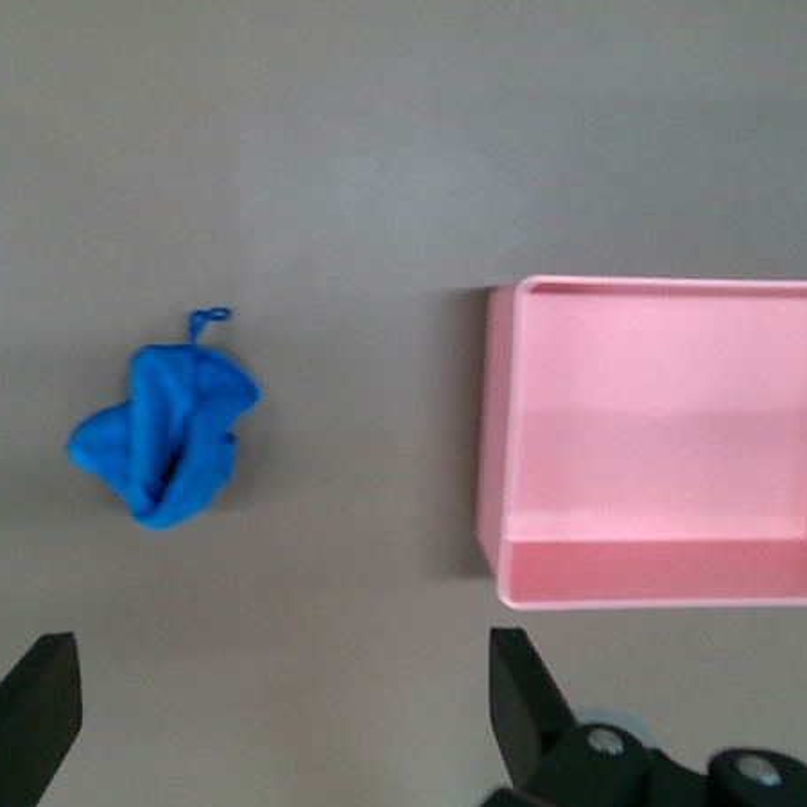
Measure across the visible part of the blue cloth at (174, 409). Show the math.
True span ≈ 10.6 cm
Edges: (129, 373), (233, 456)
Apparent span = √((233 - 129)² + (456 - 373)²) = 133 px
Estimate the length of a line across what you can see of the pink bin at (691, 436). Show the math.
True span ≈ 25.6 cm
Edges: (688, 280), (688, 605)
Apparent span = 605 - 280 = 325 px
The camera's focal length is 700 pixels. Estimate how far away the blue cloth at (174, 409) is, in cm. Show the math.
Distance = focal length · true span / apparent span = 700 · 10.6 / 133 = 55.8 cm
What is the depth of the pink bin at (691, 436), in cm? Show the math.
Distance = focal length · true span / apparent span = 700 · 25.6 / 325 = 55.1 cm
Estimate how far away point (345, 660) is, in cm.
61.4
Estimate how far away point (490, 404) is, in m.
0.553
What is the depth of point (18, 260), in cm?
54.0
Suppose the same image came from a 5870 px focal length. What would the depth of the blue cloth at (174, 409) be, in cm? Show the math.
Distance = focal length · true span / apparent span = 5870 · 10.6 / 133 = 467.8 cm
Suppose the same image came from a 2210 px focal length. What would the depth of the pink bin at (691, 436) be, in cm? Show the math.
Distance = focal length · true span / apparent span = 2210 · 25.6 / 325 = 174.1 cm
